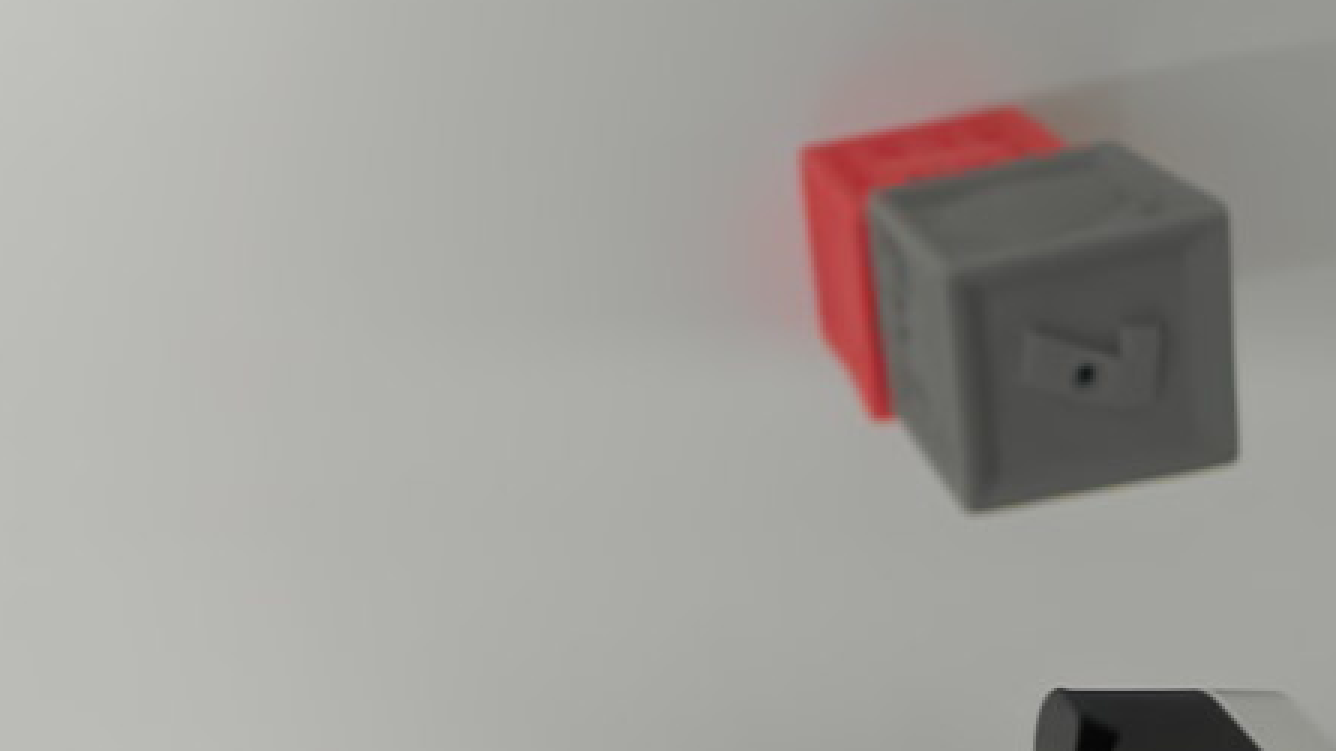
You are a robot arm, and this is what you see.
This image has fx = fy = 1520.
the grey cube seen at [1058, 331] physical width:
7.2 cm
the red cube seen at [848, 247] camera range:
36.0 cm
